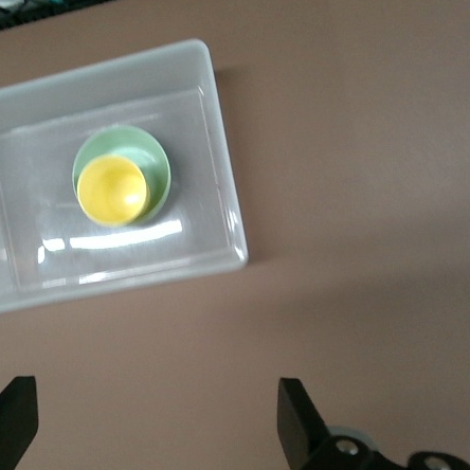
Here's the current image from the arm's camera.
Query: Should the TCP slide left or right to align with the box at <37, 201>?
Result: left
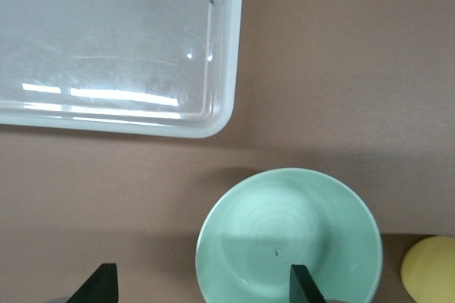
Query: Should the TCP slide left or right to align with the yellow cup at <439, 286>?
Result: right
